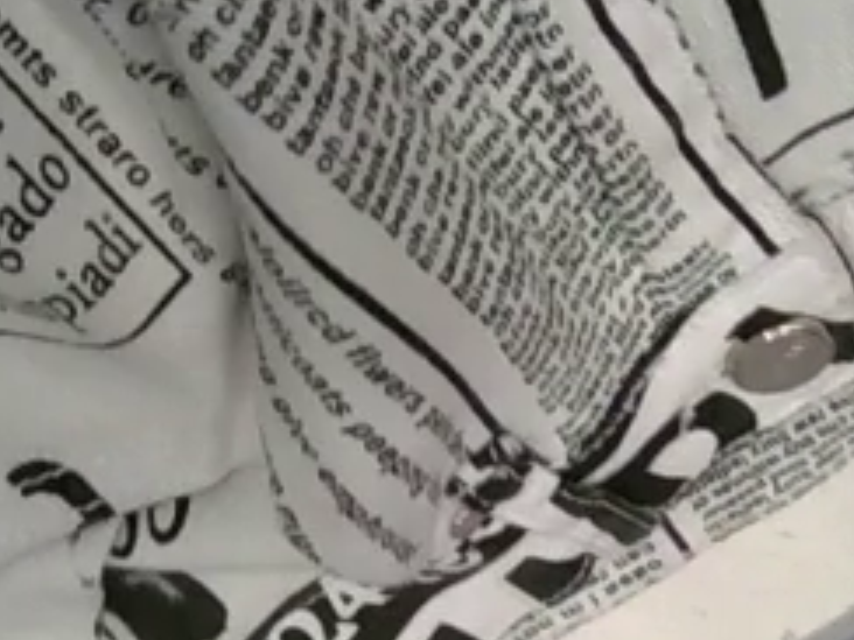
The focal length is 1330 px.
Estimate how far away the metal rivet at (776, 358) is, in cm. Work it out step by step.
True span ≈ 2.2 cm
Endpoints: (728, 378), (832, 337)
Span in the image = √((832 - 728)² + (378 - 337)²) = 112 px
Depth = focal length × true span / span in the image = 1330 × 2.2 / 112 = 26.1 cm
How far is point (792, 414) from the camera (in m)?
0.274
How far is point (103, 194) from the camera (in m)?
0.192
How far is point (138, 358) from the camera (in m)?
0.216
